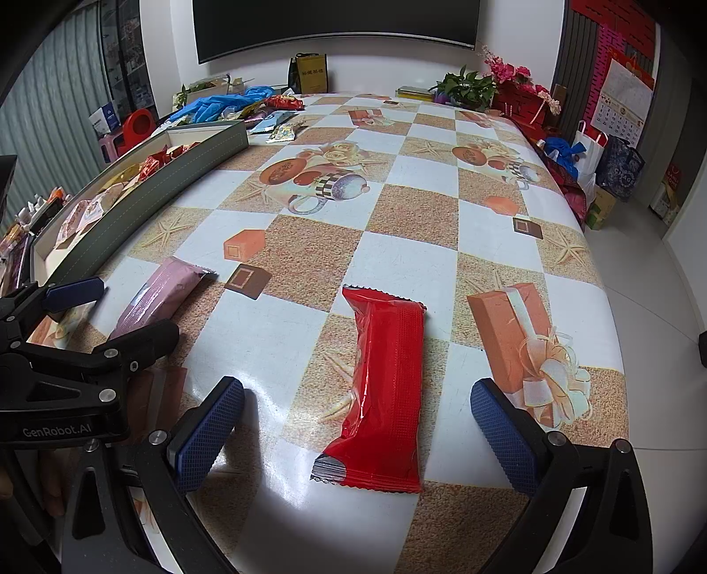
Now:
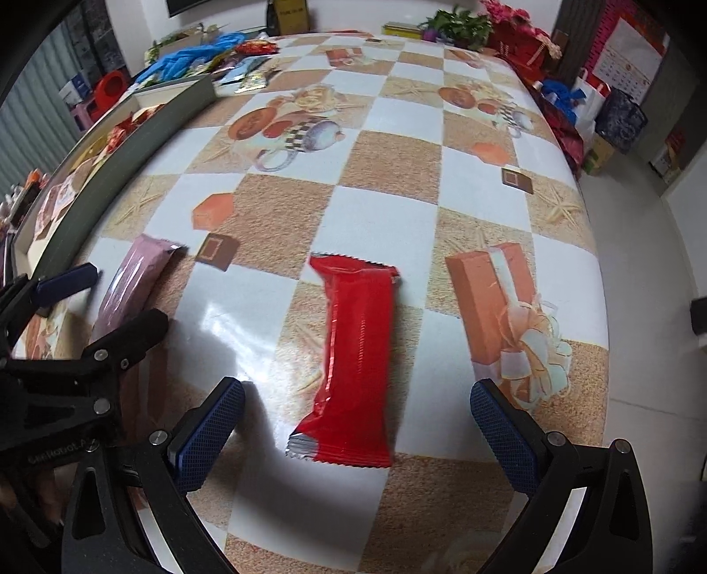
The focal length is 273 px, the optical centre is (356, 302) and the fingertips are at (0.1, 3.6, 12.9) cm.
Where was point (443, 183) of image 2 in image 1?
[461, 231]
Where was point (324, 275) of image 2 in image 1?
[357, 304]
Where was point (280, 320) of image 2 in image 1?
[309, 348]
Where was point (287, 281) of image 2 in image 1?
[318, 313]
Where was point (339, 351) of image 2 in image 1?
[372, 373]
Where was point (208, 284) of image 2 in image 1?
[236, 310]
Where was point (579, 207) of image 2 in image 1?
[585, 248]
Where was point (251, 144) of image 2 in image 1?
[283, 189]
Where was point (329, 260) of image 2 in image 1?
[361, 292]
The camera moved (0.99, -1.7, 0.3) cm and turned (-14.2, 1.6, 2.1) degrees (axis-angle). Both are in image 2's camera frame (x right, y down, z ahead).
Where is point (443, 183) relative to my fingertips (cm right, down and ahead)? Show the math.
Same point in image 1: (461, 231)
Lens distortion: too large to triangulate
Depth by eye ~ 15.4 cm
Right of the camera ~ 5.4 cm
Down from the camera ~ -7.5 cm
From the fingertips = (right, down, depth) - fingertips = (5.4, -7.5, 15.4) - (0.1, 3.6, 12.9) = (5.3, -11.1, 2.5) cm
Between the fingers? no
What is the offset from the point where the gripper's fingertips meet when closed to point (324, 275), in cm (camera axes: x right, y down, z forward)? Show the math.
Same point in image 1: (357, 304)
Lens distortion: small
Corrected for the turn = (357, 304) rotated by (14.2, -1.6, -2.1) degrees = (348, 235)
Shift in y = 235 - 275 = -40 px
Pixels from centre = 235 - 302 = -67 px
Depth = (focal length * move down - pixels from centre * move ahead) / shift = (273 * (-1.7) - (-67) * 0.3) / (-40) = (-464.1 - (-20.1)) / (-40) = -444 / (-40) = 11.1 cm
Right of the camera = (x - centre x) * depth / focal length = (324 - 356) * 11.1 / 273 = -1.3 cm
Down from the camera = (y - centre y) * depth / focal length = (275 - 302) * 11.1 / 273 = -1.1 cm
From the fingertips = (right, down, depth) - fingertips = (-1.3, -1.1, 11.1) - (0.1, 3.6, 12.9) = (-1.4, -4.7, -1.8) cm
Between the fingers? no
